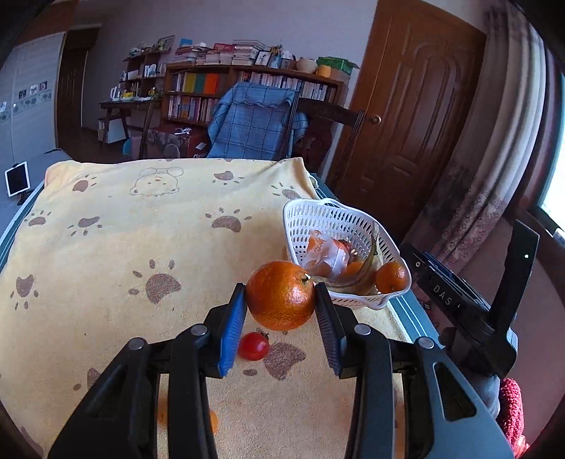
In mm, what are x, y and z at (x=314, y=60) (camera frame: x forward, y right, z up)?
(1123, 228, 1175)

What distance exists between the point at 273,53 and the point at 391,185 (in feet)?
4.135

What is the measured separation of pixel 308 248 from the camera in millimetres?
298

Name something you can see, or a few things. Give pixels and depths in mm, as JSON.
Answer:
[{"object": "white basket", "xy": [317, 218], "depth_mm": 324}, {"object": "yellow paw-print towel", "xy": [141, 247], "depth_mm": 249}, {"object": "blue cloth", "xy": [254, 124], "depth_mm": 1224}, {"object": "small red tomato", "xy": [252, 345], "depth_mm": 181}]

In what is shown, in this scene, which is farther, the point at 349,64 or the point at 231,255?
the point at 349,64

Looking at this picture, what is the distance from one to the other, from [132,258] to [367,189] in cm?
156.6

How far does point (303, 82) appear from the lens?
46.09 inches

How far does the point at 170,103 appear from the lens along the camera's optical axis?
1.622 meters

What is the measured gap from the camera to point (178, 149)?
136.6cm

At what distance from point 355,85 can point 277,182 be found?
126.2 centimetres

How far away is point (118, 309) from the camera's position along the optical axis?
0.179m

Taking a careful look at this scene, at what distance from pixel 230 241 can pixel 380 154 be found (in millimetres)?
1417

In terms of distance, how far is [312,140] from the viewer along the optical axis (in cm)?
115.4

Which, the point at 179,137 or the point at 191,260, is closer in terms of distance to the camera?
the point at 191,260

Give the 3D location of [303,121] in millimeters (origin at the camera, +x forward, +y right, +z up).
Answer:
(1134, 132, 639)

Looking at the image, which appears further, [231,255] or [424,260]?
[231,255]

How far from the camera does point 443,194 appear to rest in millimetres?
1033

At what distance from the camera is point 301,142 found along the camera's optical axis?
1.206 meters
